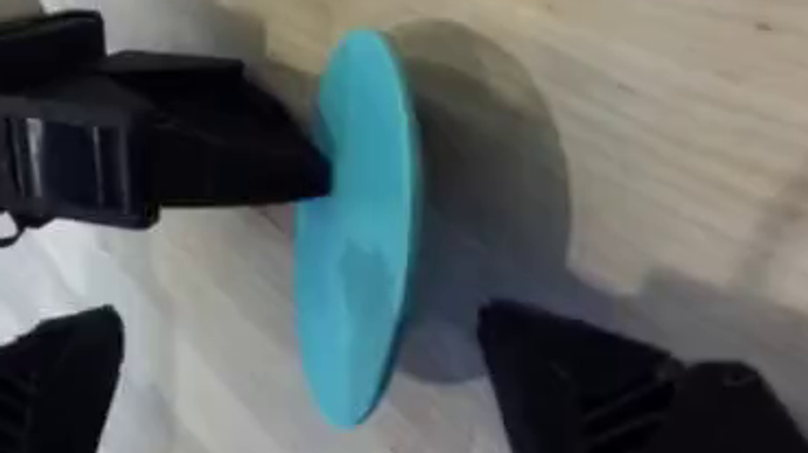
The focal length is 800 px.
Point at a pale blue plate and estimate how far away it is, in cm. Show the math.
Location: (360, 224)
Edges: (342, 425), (372, 33)
Apparent span = sqrt((372 - 342)^2 + (425 - 33)^2) = 393 px
Actual span ≈ 10.6 cm
Distance from the camera = focal length * actual span / apparent span = 800 * 10.6 / 393 = 21.6 cm
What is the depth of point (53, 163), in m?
0.246
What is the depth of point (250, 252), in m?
0.329
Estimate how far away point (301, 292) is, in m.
0.278
